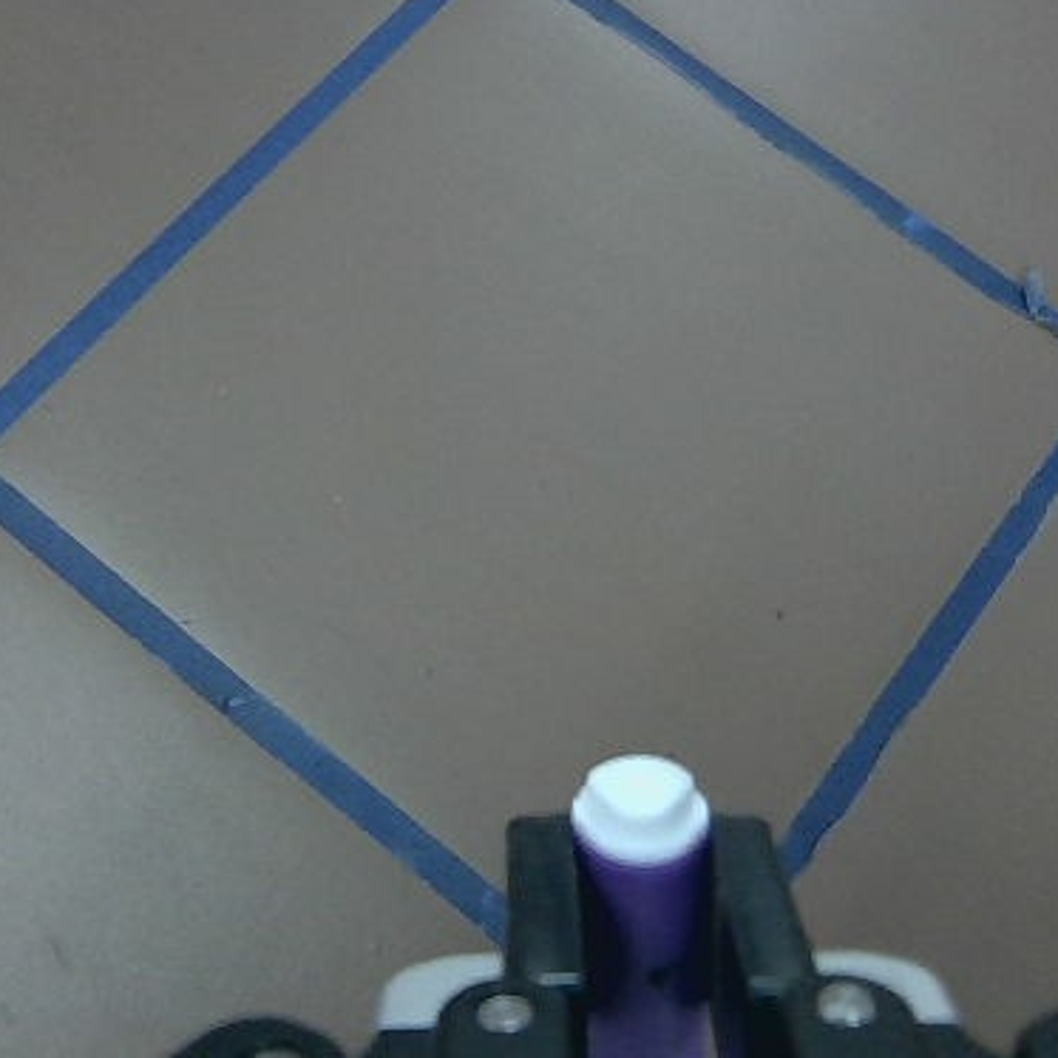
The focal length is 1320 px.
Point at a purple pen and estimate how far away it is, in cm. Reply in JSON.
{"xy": [636, 812], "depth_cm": 14.1}
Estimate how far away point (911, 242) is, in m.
0.409
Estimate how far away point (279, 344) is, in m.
0.381
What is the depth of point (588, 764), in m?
0.348
